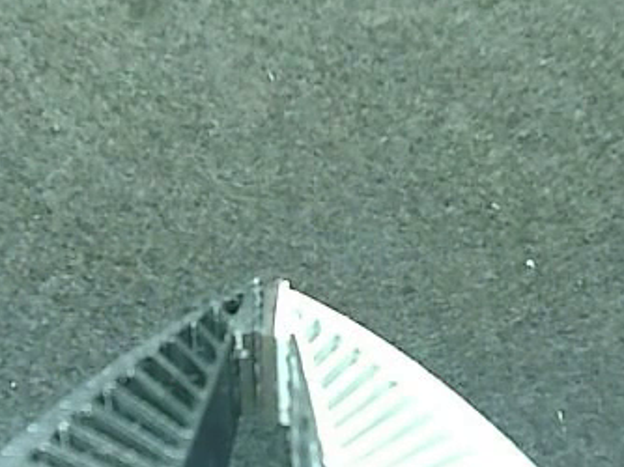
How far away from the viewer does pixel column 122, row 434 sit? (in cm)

9.7 cm

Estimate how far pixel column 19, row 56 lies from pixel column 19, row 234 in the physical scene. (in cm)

2.9 cm

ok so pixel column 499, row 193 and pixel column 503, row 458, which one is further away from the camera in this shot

pixel column 499, row 193

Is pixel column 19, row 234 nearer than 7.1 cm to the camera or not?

no

